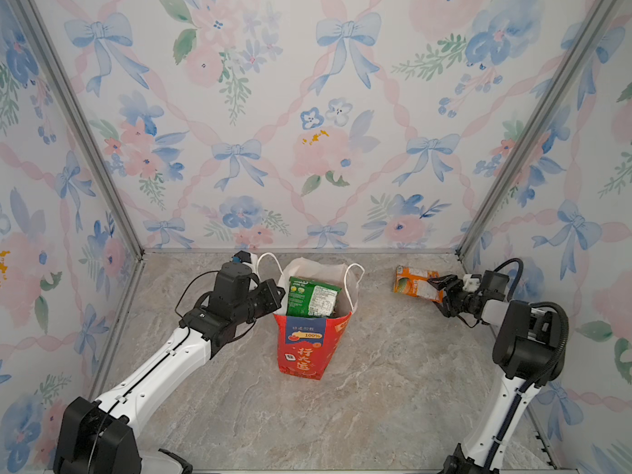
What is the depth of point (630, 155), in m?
0.669
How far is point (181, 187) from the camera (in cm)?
107.0
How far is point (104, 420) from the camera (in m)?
0.419
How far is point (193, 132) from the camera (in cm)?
93.9
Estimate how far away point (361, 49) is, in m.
0.795
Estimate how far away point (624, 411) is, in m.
0.673
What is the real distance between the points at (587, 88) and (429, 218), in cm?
48.7
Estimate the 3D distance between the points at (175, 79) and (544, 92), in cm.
92.2
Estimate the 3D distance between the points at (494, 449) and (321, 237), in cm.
81.1
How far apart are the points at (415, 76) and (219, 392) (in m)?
0.940
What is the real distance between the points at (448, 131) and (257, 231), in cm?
65.5
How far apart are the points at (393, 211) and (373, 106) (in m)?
0.361
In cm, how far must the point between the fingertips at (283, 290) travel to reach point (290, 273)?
7.0
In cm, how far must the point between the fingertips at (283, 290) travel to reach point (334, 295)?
12.2
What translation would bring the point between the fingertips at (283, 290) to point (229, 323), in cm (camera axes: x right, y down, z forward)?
-9.6, 5.7, -20.8
